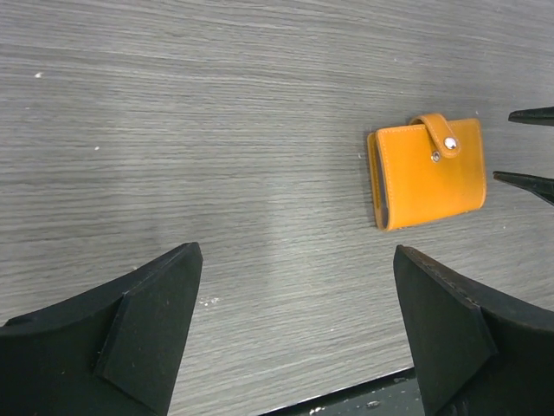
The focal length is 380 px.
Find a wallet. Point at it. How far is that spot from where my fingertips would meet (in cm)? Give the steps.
Where the fingertips would meet: pixel (294, 255), depth ≈ 14.9 cm
Wallet: pixel (426, 153), depth ≈ 28.4 cm
Ahead = object depth - fingertip depth = 28.4 - 14.9 = 13.5 cm
Right of the fingertips ≈ 9.7 cm
Down from the fingertips ≈ -6.0 cm
Total distance = √(ahead² + right² + down²) = √(13.5² + 9.7² + (-6.0)²) = 17.7 cm
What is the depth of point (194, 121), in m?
0.23
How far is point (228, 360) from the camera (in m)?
0.24
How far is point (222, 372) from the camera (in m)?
0.24
